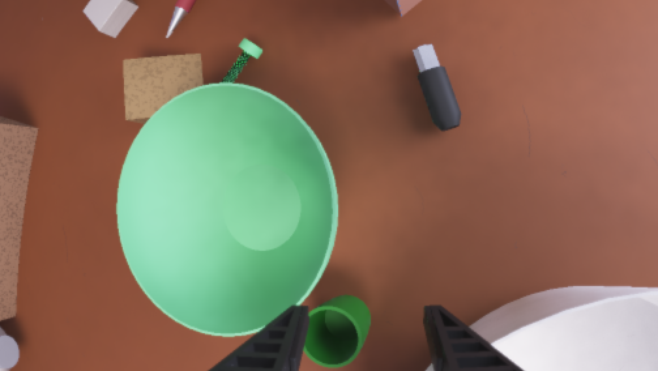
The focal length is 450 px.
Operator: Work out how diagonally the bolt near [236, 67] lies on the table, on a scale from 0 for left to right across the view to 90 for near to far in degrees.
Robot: 53
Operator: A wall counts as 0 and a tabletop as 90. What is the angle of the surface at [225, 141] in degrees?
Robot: 40
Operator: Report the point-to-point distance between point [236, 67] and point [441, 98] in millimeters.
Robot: 130
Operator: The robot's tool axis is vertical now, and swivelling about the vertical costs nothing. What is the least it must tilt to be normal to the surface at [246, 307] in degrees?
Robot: 62
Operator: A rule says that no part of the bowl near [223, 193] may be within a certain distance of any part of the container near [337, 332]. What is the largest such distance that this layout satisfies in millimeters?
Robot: 10
